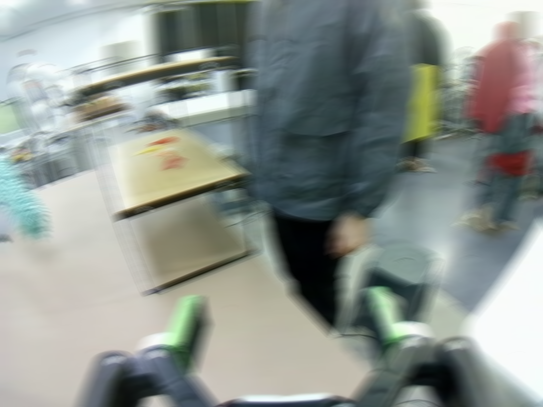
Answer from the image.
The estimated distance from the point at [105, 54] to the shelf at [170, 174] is 6103 mm.
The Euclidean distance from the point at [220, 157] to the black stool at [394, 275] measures 854 mm.
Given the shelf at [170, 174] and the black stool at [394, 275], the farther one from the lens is the black stool.
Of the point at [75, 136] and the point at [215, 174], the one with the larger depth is the point at [75, 136].
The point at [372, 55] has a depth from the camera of 468 mm.
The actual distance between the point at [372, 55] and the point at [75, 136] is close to 2576 mm.
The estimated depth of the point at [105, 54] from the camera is 4815 mm.
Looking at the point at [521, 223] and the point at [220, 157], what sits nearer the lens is the point at [220, 157].
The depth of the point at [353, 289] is 1510 mm.
